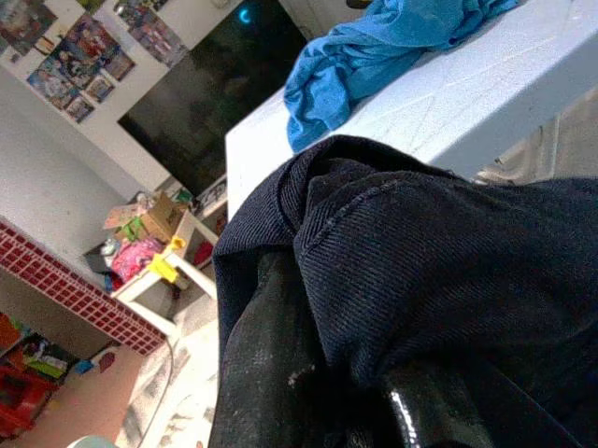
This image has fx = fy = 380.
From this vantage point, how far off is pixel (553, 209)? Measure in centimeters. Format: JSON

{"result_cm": 8.3}

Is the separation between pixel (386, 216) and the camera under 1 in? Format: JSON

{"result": false}

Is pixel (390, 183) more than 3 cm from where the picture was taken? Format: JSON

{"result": true}

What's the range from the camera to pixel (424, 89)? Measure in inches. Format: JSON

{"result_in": 17.7}

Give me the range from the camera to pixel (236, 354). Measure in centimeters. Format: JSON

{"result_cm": 6.2}

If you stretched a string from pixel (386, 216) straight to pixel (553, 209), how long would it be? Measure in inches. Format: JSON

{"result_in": 1.9}

